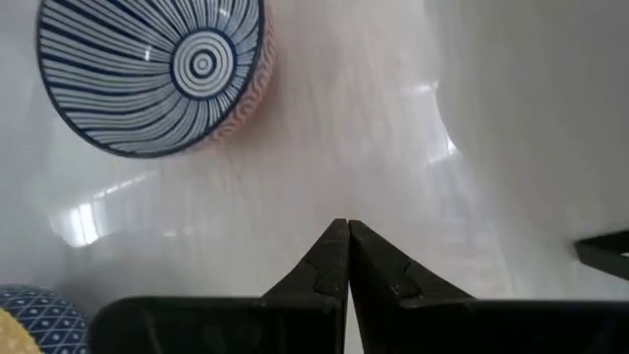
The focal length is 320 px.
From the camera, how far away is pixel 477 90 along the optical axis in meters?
0.179

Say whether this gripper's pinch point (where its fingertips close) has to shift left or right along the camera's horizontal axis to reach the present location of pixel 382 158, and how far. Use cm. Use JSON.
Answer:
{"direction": "right", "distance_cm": 2.7}

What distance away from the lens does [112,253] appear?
0.712 feet

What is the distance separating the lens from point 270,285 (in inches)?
7.71

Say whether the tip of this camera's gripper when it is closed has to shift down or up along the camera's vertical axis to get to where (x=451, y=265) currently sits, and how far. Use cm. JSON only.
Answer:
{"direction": "down", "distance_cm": 3.0}

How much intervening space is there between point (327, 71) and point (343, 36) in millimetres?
22

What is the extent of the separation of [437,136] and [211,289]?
0.168m

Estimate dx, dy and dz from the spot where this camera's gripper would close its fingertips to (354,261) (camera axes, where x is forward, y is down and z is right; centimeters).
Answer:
(-2.3, 0.4, -0.1)

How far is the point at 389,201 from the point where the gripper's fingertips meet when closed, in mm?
80

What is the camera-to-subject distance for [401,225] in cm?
18.2

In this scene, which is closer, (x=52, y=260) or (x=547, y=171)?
(x=547, y=171)

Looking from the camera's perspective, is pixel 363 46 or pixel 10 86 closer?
pixel 363 46

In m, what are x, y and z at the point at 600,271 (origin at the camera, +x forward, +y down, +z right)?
(0.167, 0.049, 0.149)

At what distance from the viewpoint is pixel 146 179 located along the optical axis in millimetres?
211

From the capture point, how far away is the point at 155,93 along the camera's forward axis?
0.650 feet

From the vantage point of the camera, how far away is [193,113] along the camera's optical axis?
200 millimetres

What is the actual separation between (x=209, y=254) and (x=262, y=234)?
39 mm

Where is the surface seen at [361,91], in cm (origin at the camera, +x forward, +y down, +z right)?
(18.6, -5.0, 2.5)

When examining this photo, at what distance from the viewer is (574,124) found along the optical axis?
0.170 meters

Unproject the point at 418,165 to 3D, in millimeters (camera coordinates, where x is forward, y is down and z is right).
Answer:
(181, -7, 57)

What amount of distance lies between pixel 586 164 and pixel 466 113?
6.8 cm

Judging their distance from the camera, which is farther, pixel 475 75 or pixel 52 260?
pixel 52 260

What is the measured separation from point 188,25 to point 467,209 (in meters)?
0.205

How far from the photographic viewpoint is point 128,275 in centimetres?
21.5

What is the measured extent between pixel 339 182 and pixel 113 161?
15.6 centimetres
